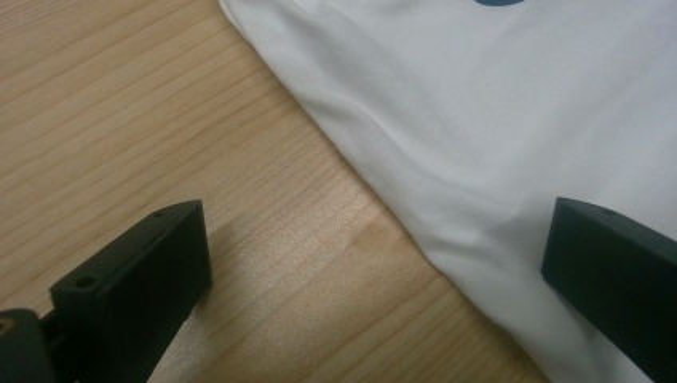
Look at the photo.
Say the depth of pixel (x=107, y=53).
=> Somewhere near 0.127 m.
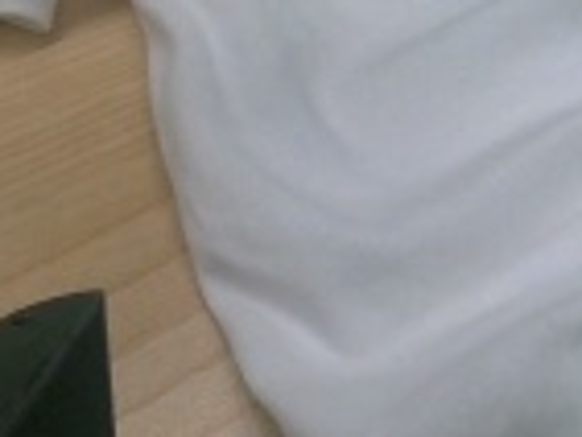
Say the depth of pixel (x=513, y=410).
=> Somewhere near 0.134 m.
